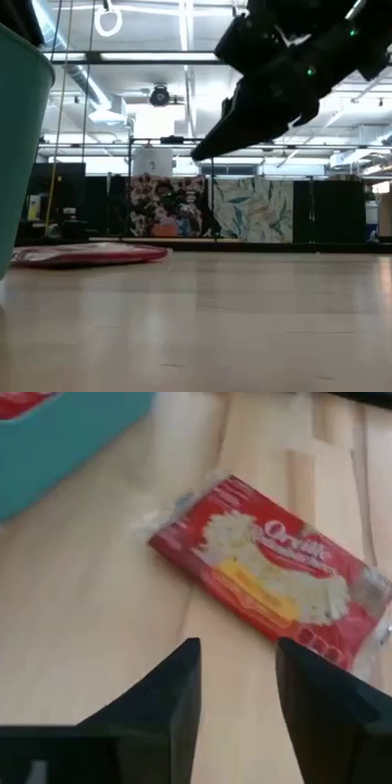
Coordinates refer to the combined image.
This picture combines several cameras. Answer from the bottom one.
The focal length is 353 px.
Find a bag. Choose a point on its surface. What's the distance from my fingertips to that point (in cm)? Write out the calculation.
Where the fingertips would meet: pixel (244, 649), depth ≈ 10.9 cm
Bag: pixel (277, 578), depth ≈ 24.3 cm
Ahead = object depth − fingertip depth = 24.3 − 10.9 = 13.4 cm
Right of the fingertips ≈ 3.6 cm
Down from the fingertips ≈ -2.6 cm
Straight-line distance = √(ahead² + right² + down²) = √(13.4² + 3.6² + (-2.6)²) = 14.1 cm
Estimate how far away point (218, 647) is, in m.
0.227
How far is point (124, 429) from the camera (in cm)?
31.8
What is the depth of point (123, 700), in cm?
6.6
